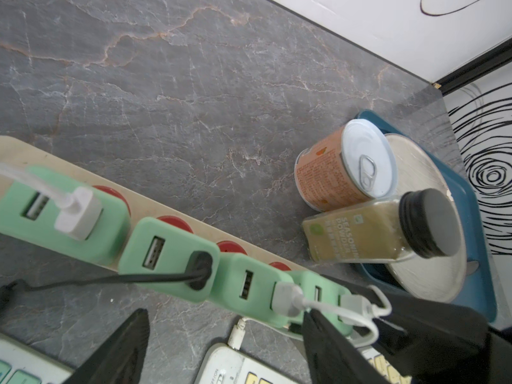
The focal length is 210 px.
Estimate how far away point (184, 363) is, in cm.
15.4
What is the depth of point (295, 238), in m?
0.219
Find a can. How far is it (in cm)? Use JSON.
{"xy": [345, 171], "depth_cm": 18.5}
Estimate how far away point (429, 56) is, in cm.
43.7
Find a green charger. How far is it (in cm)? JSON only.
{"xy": [245, 280], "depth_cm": 10.7}
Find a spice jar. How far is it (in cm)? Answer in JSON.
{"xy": [388, 229], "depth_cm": 14.9}
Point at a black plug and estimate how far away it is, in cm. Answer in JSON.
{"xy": [200, 260], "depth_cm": 9.1}
